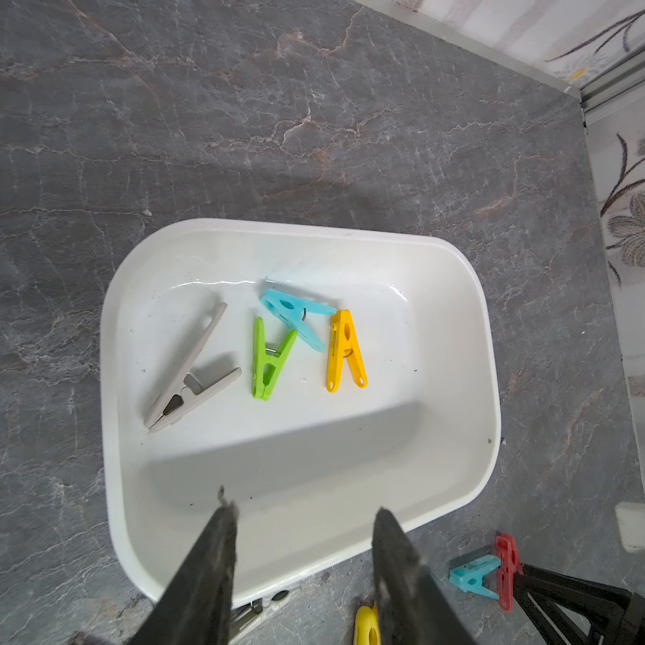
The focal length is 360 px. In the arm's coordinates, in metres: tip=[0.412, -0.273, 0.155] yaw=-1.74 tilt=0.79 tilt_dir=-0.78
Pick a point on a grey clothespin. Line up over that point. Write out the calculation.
Grey clothespin: at (165, 413)
Where the gripper would land: (185, 445)
Offset right in the picture ≈ -0.013 m
Offset up in the picture ≈ 0.018 m
Picture right, in the arm's axes = (cos(yaw), sin(yaw)) = (cos(-1.74), sin(-1.74)) = (-0.168, -0.986)
Picture up, in the arm's axes = (-sin(yaw), cos(yaw)) = (0.986, -0.168)
Move = offset right * picture right + offset up * picture up = -0.013 * (-0.168, -0.986) + 0.018 * (0.986, -0.168) = (0.020, 0.010) m
Target = tip + move = (0.412, -0.273) + (0.020, 0.010) = (0.432, -0.263) m
Length of the move = sqrt(0.020^2 + 0.010^2) = 0.022 m
Lined up before the move (within 0.02 m)? 0.022 >= 0.02, so no
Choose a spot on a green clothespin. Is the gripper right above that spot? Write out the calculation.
Green clothespin: at (269, 364)
Where the gripper would land: (185, 445)
Offset right in the picture ≈ 0.050 m
Offset up in the picture ≈ 0.044 m
Picture right, in the arm's axes = (cos(yaw), sin(yaw)) = (cos(-1.74), sin(-1.74)) = (-0.168, -0.986)
Picture up, in the arm's axes = (-sin(yaw), cos(yaw)) = (0.986, -0.168)
Move = offset right * picture right + offset up * picture up = 0.050 * (-0.168, -0.986) + 0.044 * (0.986, -0.168) = (0.035, -0.057) m
Target = tip + move = (0.412, -0.273) + (0.035, -0.057) = (0.447, -0.330) m
Length of the move = sqrt(0.035^2 + (-0.057)^2) = 0.067 m
Lined up (within 0.02 m)? 0.067 >= 0.02, so no
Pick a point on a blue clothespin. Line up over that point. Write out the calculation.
Blue clothespin: at (290, 307)
Where the gripper would land: (185, 445)
Offset right in the picture ≈ 0.063 m
Offset up in the picture ≈ 0.079 m
Picture right, in the arm's axes = (cos(yaw), sin(yaw)) = (cos(-1.74), sin(-1.74)) = (-0.168, -0.986)
Picture up, in the arm's axes = (-sin(yaw), cos(yaw)) = (0.986, -0.168)
Move = offset right * picture right + offset up * picture up = 0.063 * (-0.168, -0.986) + 0.079 * (0.986, -0.168) = (0.067, -0.075) m
Target = tip + move = (0.412, -0.273) + (0.067, -0.075) = (0.479, -0.348) m
Length of the move = sqrt(0.067^2 + (-0.075)^2) = 0.101 m
Lined up before the move (within 0.02 m)? 0.101 >= 0.02, so no
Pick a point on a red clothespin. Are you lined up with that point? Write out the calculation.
Red clothespin: at (505, 543)
Where the gripper would land: (185, 445)
Offset right in the picture ≈ 0.289 m
Offset up in the picture ≈ -0.106 m
Picture right, in the arm's axes = (cos(yaw), sin(yaw)) = (cos(-1.74), sin(-1.74)) = (-0.168, -0.986)
Picture up, in the arm's axes = (-sin(yaw), cos(yaw)) = (0.986, -0.168)
Move = offset right * picture right + offset up * picture up = 0.289 * (-0.168, -0.986) + (-0.106) * (0.986, -0.168) = (-0.153, -0.267) m
Target = tip + move = (0.412, -0.273) + (-0.153, -0.267) = (0.259, -0.540) m
Length of the move = sqrt((-0.153)^2 + (-0.267)^2) = 0.308 m
Lined up (within 0.02 m)? 0.308 >= 0.02, so no
